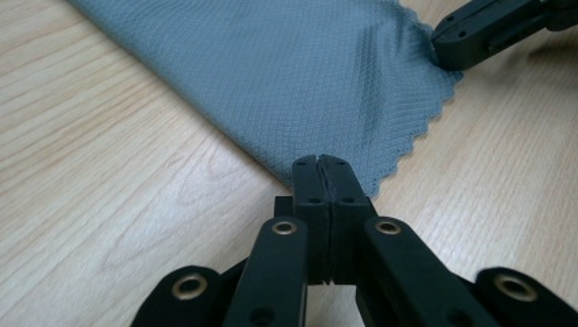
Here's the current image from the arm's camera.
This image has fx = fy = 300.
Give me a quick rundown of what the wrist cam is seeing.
A grey-blue textured cloth with a zigzag edge lies on a light wood-grain surface. Black gripper fingers are at the bottom, close to a corner of the cloth. Another black mechanical part reaches in from the upper right and touches or nearly touches the cloth's edge.

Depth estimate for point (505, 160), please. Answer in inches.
5.1 inches

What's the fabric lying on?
A light wood-grain surface.

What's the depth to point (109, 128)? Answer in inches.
4.8 inches

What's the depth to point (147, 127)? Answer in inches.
4.8 inches

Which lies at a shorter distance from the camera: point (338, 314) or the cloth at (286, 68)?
point (338, 314)

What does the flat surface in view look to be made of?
It looks like wood or a wood-effect laminate.

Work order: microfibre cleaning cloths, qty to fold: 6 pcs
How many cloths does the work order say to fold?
The work order says to fold 6 pcs.

